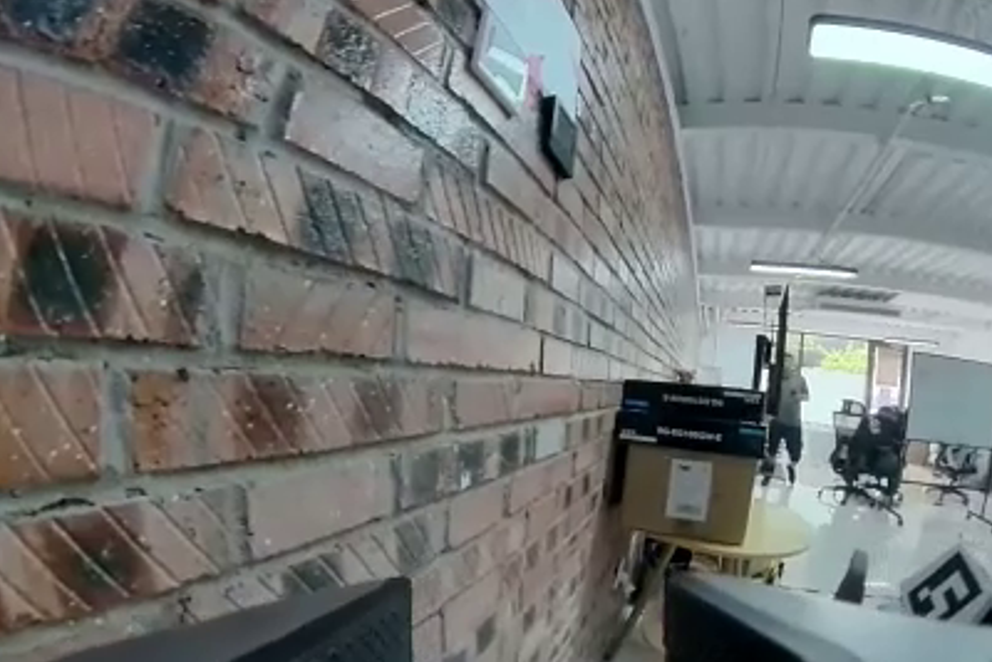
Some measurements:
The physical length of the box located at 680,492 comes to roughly 31.7 centimeters.
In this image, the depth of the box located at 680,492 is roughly 86.9 centimeters.
